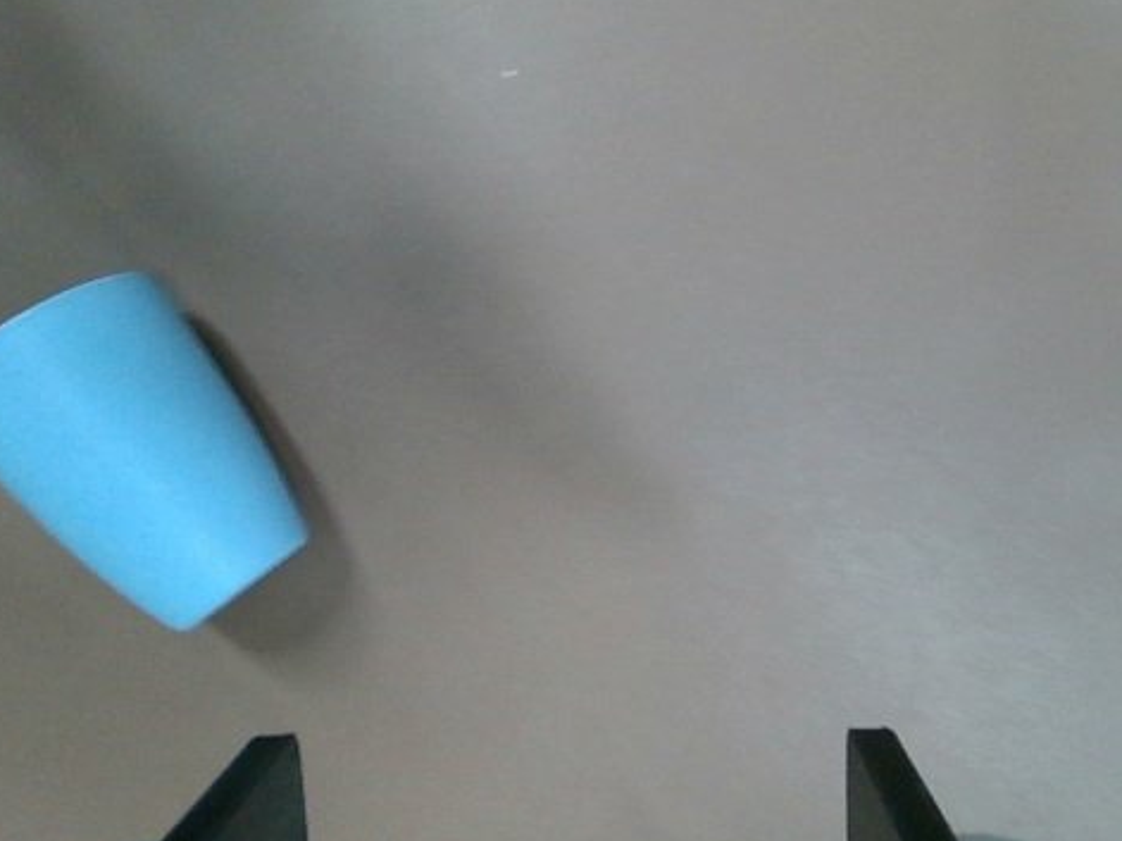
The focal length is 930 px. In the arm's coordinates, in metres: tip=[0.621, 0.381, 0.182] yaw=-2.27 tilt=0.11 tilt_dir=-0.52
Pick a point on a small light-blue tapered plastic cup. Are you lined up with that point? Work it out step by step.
Small light-blue tapered plastic cup: at (94, 403)
Spot straight below the gripper: (613, 565)
Error right in the image ≈ -0.153 m
Error up in the image ≈ 0.062 m
Image right, in the arm's axes = (cos(yaw), sin(yaw)) = (cos(-2.27), sin(-2.27)) = (-0.644, -0.765)
Image up, in the arm's axes = (-sin(yaw), cos(yaw)) = (0.765, -0.644)
Move = error right × image right + error up × image up = -0.153 × (-0.644, -0.765) + 0.062 × (0.765, -0.644) = (0.146, 0.077) m
New position = tip + move = (0.621, 0.381) + (0.146, 0.077) = (0.767, 0.458) m
Length of the move = √(0.146² + 0.077²) = 0.165 m
Lined up (within 0.02 m)? 0.165 ≥ 0.02, so no
